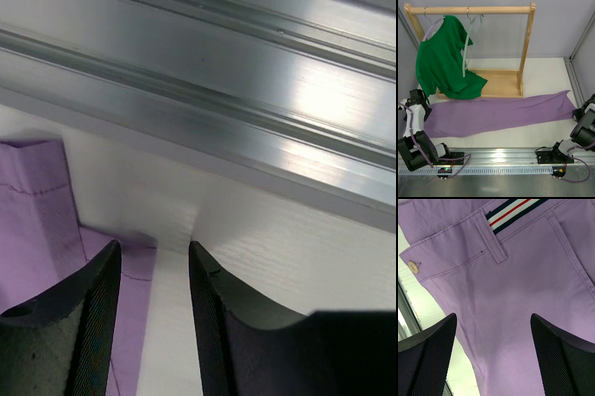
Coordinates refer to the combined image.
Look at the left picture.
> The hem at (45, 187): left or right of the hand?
left
